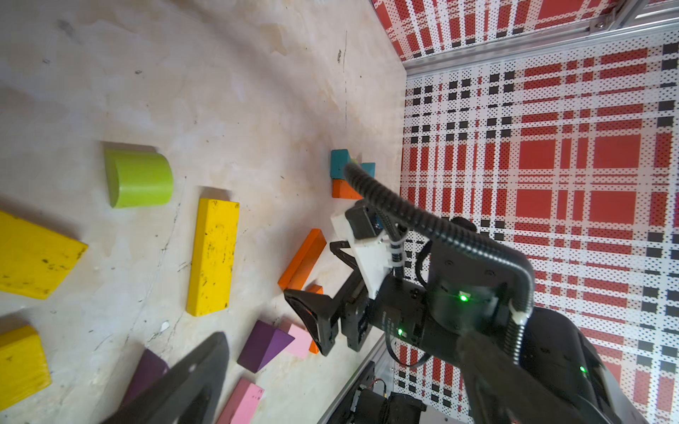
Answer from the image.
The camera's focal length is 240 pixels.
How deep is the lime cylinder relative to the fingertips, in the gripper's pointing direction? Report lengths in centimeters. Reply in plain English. Projected onto the approach axis, the distance from the fingertips to the lime cylinder comes to 8.0 cm.
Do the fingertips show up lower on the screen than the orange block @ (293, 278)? Yes.
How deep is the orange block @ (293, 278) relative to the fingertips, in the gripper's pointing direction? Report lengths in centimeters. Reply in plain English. Projected onto the approach axis, the distance from the fingertips to the orange block @ (293, 278) comes to 16.1 cm.
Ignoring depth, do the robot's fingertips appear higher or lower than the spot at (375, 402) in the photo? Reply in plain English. In the photo, the robot's fingertips appear higher than the spot at (375, 402).
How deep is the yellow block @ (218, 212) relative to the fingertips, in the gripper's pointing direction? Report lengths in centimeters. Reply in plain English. Projected onto the approach axis, the distance from the fingertips to the yellow block @ (218, 212) comes to 11.4 cm.
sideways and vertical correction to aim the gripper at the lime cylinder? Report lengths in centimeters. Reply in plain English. Lining up the fingers on the lime cylinder means moving them 12.7 cm to the left and 4.1 cm up.
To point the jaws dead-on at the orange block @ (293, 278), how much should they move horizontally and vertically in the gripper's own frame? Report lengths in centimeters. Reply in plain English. To line the gripper up with the orange block @ (293, 278) in its own frame, it should move 6.0 cm to the left and 11.4 cm down.
